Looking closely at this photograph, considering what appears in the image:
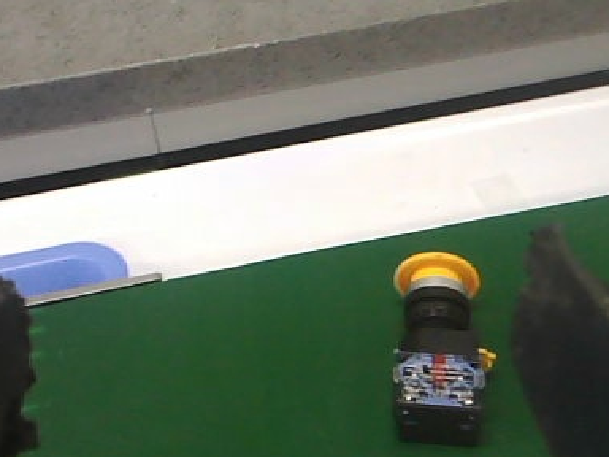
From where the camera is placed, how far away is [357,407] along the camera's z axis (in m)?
0.35

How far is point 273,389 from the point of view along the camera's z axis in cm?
36.0

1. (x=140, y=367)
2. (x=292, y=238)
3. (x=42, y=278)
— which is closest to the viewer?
(x=140, y=367)

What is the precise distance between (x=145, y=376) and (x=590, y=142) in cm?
37.4

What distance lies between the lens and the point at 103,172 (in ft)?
1.90

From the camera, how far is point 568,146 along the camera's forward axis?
572 millimetres

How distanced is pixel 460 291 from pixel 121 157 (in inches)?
11.91

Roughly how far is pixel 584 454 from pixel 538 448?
0.807 ft

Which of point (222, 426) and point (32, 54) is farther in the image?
point (32, 54)

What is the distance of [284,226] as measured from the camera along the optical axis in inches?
20.87

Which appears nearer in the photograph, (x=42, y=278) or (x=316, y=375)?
(x=316, y=375)

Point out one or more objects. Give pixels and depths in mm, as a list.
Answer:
- button (443, 349): 339 mm

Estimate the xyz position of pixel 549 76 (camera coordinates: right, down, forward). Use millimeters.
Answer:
(191, -118, 607)

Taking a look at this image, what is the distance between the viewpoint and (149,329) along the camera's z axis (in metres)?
0.39

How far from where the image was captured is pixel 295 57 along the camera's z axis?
21.16 inches

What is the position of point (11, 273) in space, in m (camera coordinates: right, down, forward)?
(-0.176, 0.027, 0.467)

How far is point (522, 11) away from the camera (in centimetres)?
55.5

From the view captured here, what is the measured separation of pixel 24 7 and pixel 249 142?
0.21 m
